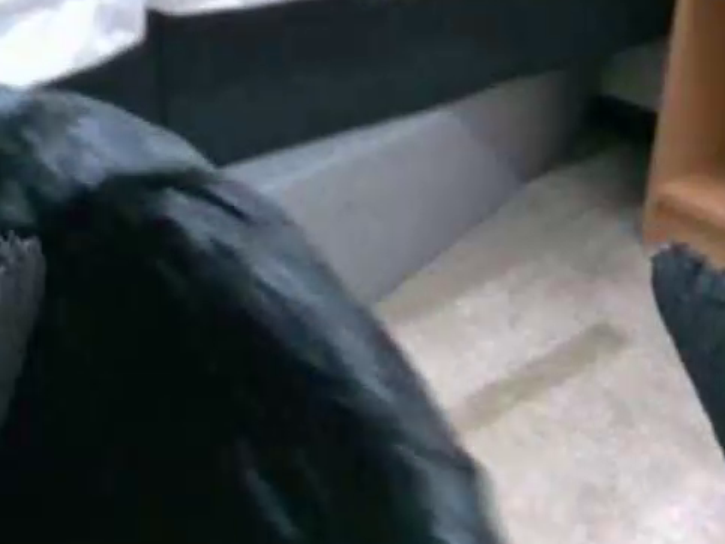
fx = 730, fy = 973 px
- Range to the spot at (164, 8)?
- around 57.4 centimetres
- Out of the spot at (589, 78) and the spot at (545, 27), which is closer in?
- the spot at (545, 27)
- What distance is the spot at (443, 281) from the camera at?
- around 95.6 centimetres
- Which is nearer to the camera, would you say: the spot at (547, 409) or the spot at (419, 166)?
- the spot at (547, 409)
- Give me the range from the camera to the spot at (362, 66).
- around 77.4 centimetres
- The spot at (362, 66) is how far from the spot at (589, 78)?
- around 67.4 centimetres
